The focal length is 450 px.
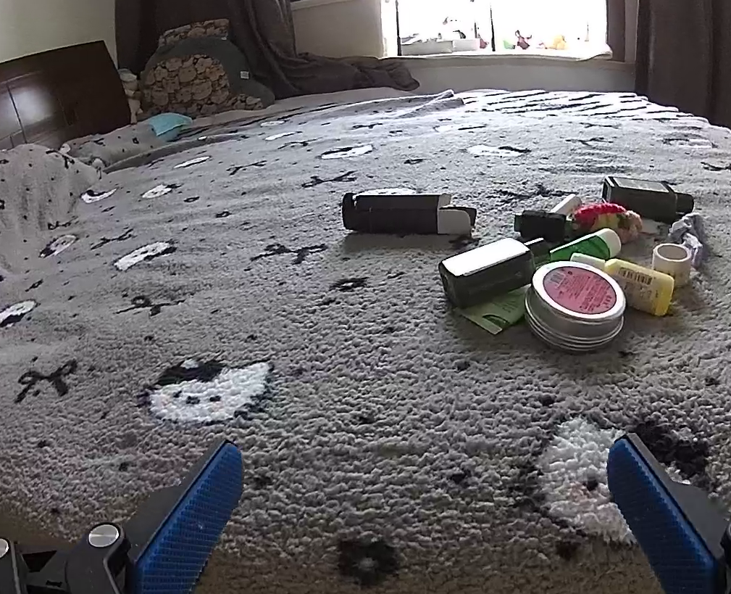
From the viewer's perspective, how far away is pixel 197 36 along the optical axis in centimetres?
150.4

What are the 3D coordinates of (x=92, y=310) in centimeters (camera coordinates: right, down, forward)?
(-29.8, 1.1, 41.9)

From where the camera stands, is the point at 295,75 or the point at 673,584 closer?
the point at 673,584

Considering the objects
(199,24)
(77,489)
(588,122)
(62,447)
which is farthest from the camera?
(199,24)

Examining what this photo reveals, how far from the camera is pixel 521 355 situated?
0.866 feet

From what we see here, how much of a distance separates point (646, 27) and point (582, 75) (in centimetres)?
36.0

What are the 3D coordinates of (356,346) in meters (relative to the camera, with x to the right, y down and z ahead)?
(-0.006, 0.032, 0.295)

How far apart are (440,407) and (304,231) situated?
1.034 feet

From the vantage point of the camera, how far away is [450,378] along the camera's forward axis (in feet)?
0.834

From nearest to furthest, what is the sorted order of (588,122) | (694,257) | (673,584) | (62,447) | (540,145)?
1. (673,584)
2. (62,447)
3. (694,257)
4. (540,145)
5. (588,122)

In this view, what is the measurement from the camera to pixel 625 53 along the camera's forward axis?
142.9 cm

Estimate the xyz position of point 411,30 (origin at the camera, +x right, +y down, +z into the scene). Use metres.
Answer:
(0.170, -1.234, 1.801)

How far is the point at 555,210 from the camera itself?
1.347 feet

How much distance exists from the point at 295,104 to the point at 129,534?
5.353 ft

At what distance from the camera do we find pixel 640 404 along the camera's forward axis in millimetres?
202

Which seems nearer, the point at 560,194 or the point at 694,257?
the point at 694,257

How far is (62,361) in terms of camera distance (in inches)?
13.22

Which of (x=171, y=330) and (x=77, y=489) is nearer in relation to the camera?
(x=77, y=489)

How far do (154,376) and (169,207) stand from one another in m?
0.450

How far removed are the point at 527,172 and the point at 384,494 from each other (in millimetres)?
481

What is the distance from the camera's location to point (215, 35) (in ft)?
4.961

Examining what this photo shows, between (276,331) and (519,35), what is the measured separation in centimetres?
244.6

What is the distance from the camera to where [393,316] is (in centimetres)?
31.6
